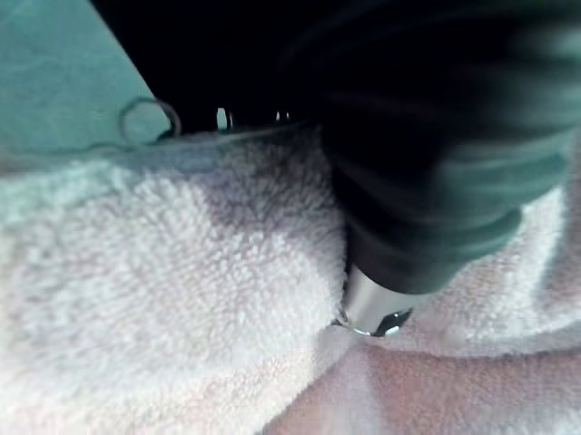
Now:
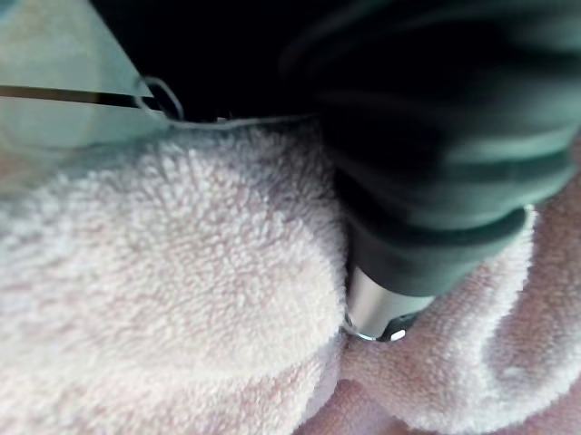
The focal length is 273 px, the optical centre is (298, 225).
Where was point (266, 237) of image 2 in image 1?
moved
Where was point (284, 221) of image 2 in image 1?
moved
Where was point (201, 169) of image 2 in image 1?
moved
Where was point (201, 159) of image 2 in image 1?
moved
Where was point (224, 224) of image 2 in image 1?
moved
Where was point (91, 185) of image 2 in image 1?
moved
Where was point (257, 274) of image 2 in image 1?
moved
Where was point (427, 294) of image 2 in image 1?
moved
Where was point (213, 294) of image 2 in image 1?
moved
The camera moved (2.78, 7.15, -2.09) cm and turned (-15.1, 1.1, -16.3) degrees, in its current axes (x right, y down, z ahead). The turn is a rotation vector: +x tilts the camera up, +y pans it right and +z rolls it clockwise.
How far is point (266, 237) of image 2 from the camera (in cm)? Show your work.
Same point in image 1: it moved, so can't triangulate
Depth by eye ≈ 8.1 cm
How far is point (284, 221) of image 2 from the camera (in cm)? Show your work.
Same point in image 1: it moved, so can't triangulate
Depth by eye ≈ 8.1 cm
